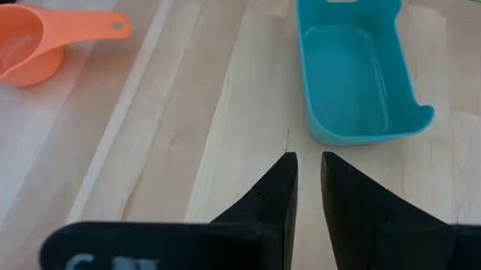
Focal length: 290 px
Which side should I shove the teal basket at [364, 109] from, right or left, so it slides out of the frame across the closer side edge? left
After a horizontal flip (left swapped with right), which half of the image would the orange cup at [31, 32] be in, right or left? right
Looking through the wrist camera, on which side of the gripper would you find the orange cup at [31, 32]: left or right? left
